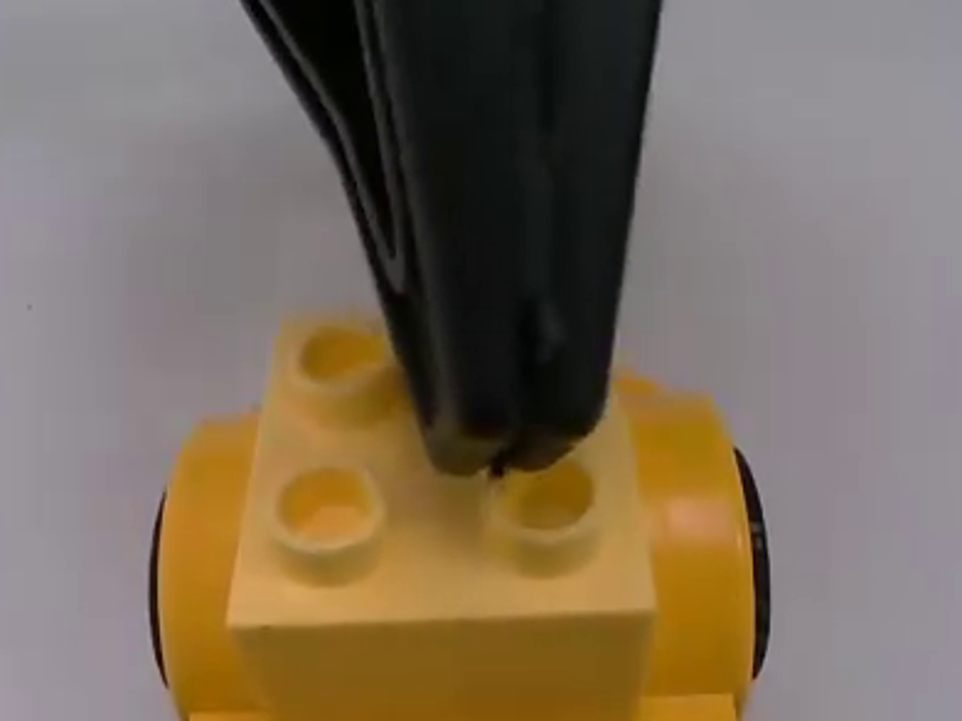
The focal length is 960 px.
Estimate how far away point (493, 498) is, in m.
0.077
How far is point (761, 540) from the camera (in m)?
0.094
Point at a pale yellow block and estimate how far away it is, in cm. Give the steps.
Pixel: (439, 665)
Edge pixels: (245, 515), (652, 585)
Size in pixels = sqrt((652 - 245)^2 + (585 - 515)^2) = 413 px
Actual size ≈ 3.4 cm
Depth = focal length * actual size / size in pixels = 960 * 3.4 / 413 = 7.9 cm
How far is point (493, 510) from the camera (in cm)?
7.6
